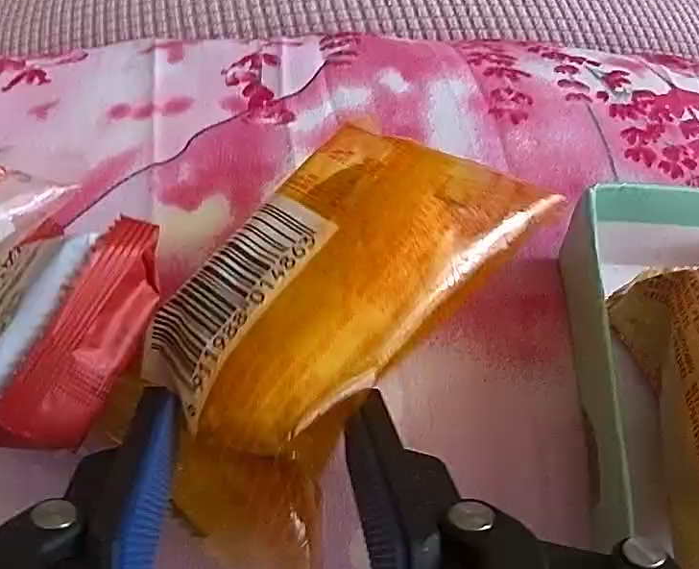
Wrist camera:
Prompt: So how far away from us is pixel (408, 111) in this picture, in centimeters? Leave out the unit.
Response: 20.3

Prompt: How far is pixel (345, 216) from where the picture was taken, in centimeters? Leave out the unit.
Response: 11.6

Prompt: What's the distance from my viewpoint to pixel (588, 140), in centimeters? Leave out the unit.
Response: 19.6

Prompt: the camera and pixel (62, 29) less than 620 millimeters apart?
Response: Yes

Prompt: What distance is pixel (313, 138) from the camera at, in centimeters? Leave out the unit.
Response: 19.4

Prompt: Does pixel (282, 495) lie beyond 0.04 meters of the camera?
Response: Yes

